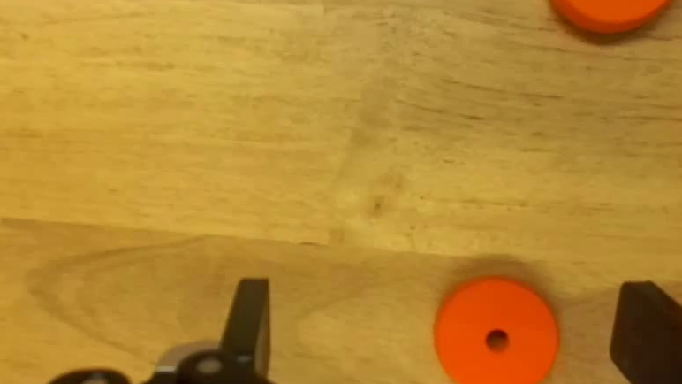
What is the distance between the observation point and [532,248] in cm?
20.3

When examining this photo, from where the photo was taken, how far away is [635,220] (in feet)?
0.65

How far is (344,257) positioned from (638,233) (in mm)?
90

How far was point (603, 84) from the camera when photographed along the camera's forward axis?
20.0 centimetres

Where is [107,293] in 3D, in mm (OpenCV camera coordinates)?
(-80, 35, 218)

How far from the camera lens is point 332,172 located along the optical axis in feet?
0.69

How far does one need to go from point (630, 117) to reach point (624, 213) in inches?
1.14

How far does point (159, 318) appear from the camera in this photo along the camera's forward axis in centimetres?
21.6

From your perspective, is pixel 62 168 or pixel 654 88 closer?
pixel 654 88

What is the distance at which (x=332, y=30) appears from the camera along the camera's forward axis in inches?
8.22

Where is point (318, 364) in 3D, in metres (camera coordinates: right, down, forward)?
(-0.007, 0.057, 0.210)

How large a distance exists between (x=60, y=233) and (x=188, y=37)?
80 mm

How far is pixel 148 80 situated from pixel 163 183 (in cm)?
3.4

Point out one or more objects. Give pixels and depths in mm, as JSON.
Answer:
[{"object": "orange disc", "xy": [496, 371], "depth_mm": 194}]

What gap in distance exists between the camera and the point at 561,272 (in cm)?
20.2

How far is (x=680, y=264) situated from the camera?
198mm
